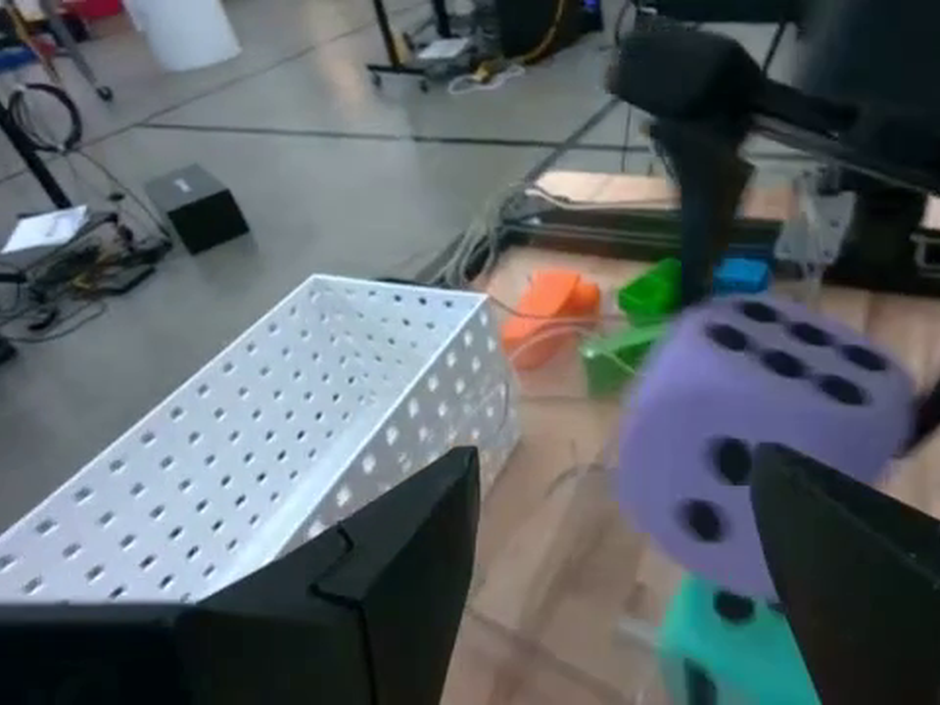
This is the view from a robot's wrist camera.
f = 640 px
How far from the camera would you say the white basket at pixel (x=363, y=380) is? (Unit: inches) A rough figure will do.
19 in
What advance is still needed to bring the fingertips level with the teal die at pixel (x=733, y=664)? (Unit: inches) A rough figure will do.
4 in
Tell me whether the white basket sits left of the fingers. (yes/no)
yes
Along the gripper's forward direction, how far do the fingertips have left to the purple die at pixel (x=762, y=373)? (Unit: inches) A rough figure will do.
3 in
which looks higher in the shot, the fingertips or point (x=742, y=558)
the fingertips
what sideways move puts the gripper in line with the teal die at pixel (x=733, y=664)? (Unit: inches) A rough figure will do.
right: 2 in
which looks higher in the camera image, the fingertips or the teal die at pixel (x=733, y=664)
the fingertips
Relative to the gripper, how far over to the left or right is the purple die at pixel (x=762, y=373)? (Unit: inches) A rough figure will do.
right: 2 in
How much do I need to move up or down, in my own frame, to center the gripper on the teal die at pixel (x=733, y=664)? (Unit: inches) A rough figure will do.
down: 5 in
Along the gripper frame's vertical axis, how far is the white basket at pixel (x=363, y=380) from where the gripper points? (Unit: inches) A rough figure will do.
down: 5 in
